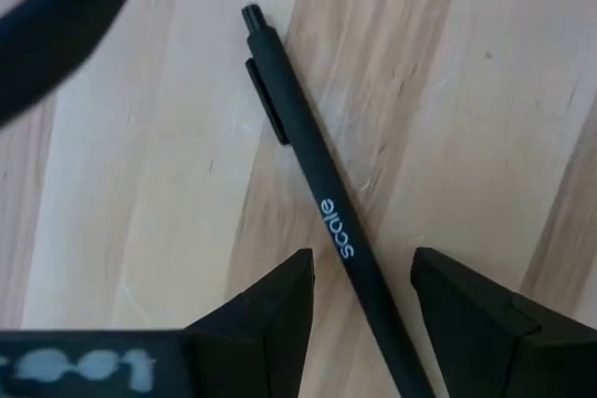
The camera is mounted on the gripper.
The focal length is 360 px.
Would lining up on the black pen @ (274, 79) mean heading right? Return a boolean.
False
